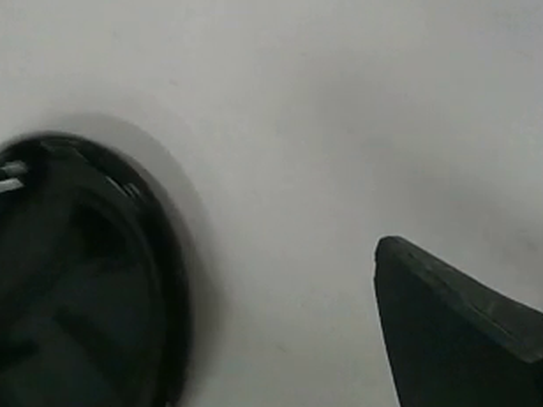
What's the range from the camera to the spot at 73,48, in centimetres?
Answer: 30.2 cm.
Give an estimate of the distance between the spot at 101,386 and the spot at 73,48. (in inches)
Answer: About 5.8 in apart.
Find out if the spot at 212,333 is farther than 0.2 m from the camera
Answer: Yes.
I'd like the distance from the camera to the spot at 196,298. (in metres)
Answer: Its depth is about 0.267 m.
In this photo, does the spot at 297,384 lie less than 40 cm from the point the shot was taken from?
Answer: Yes.
